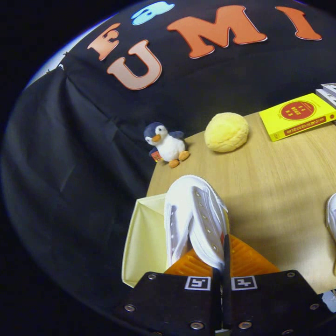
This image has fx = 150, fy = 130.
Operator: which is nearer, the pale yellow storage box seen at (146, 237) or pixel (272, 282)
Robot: pixel (272, 282)
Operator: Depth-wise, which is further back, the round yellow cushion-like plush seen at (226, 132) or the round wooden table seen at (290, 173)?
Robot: the round yellow cushion-like plush
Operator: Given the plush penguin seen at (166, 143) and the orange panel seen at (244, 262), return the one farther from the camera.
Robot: the plush penguin
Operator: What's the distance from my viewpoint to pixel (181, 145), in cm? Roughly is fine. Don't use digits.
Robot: sixty-five centimetres
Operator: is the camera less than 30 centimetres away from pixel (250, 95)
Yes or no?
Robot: no
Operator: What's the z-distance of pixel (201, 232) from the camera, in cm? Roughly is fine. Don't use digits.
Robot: eleven centimetres
